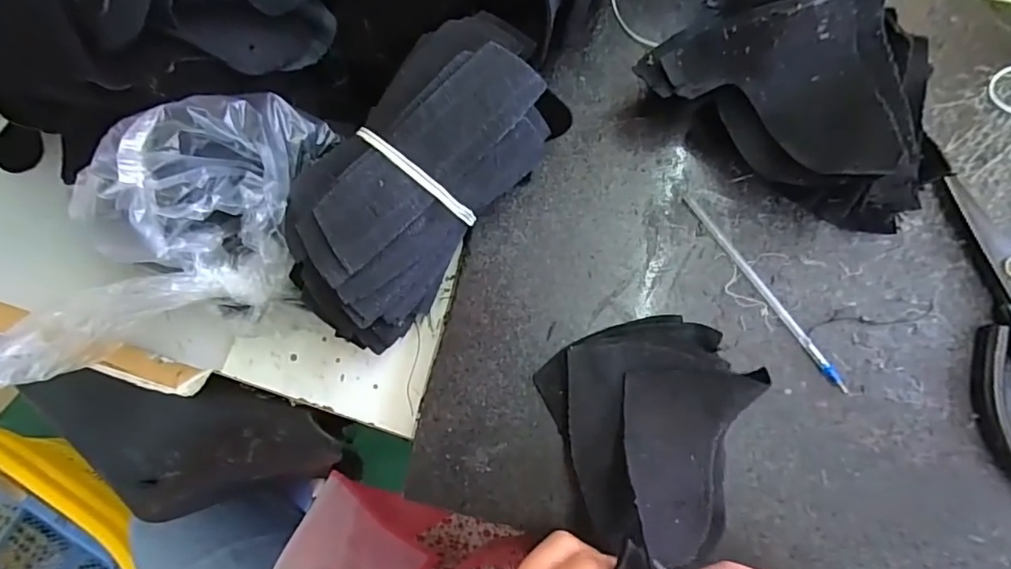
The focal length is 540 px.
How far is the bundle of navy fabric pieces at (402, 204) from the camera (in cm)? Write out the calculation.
Opposite edges: (521, 32), (313, 310)
Real size parallel to the image plane ≈ 17.7 cm
Size in the image = sqrt((521 - 313)^2 + (310 - 32)^2) = 347 px
Distance = focal length * real size / size in the image = 540 * 17.7 / 347 = 27.5 cm
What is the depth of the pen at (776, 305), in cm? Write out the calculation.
Opposite edges: (683, 195), (847, 393)
Real size parallel to the image plane ≈ 13.5 cm
Size in the image = sqrt((847 - 683)^2 + (393 - 195)^2) = 257 px
Distance = focal length * real size / size in the image = 540 * 13.5 / 257 = 28.4 cm
